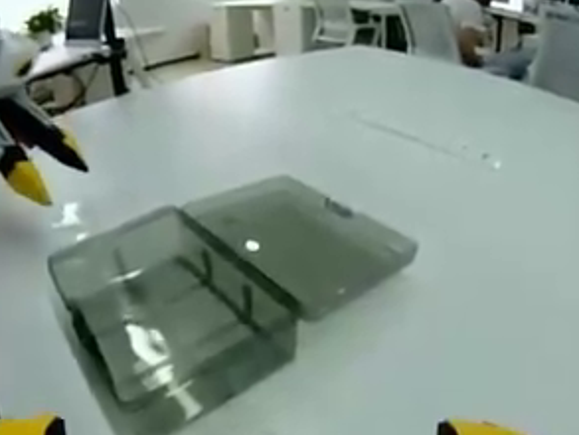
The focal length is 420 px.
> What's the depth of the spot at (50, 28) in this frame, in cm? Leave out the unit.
275.6
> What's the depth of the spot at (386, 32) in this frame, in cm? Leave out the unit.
337.2
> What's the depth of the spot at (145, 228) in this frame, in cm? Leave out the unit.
31.8
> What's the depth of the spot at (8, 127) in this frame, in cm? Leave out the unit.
37.8
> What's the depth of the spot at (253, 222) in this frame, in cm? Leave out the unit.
34.7
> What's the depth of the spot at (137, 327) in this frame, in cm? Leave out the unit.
27.7
